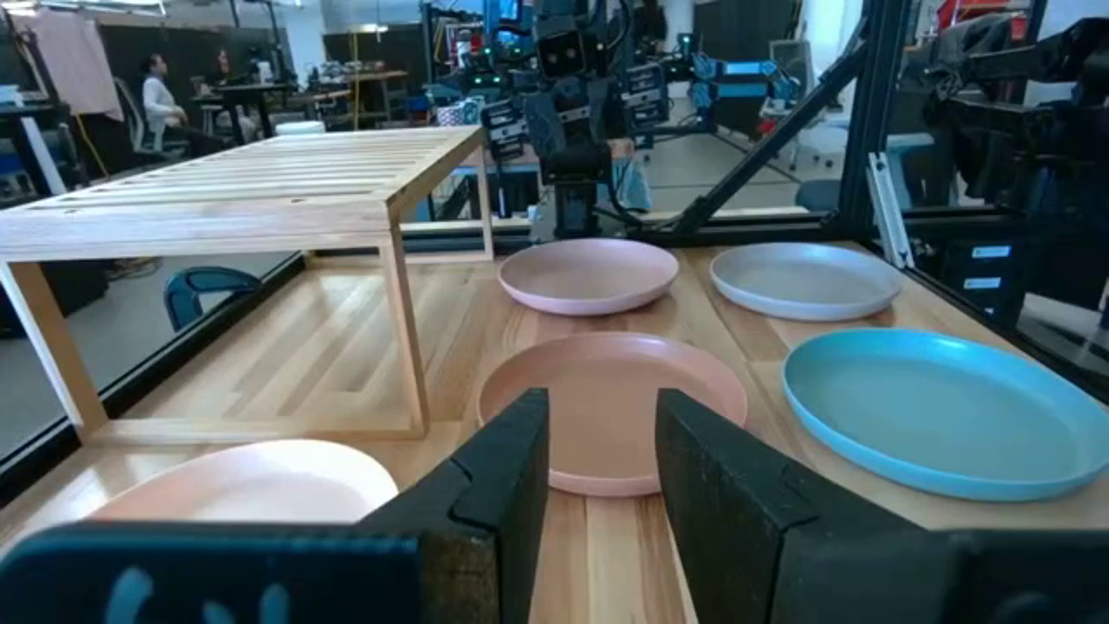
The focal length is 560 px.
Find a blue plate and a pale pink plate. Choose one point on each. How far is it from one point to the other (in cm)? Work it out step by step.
Blue plate: pixel (957, 418), depth ~ 37.4 cm
Pale pink plate: pixel (591, 276), depth ~ 65.7 cm
Gap in the image plane ~ 25.7 cm
Depth gap = 65.7 - 37.4 = 28.3 cm
Distance = sqrt(gap in the image plane**2 + depth gap**2) = sqrt(25.7**2 + 28.3**2) = 38.2 cm
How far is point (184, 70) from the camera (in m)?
4.258
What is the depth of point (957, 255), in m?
0.737
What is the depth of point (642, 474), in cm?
34.1
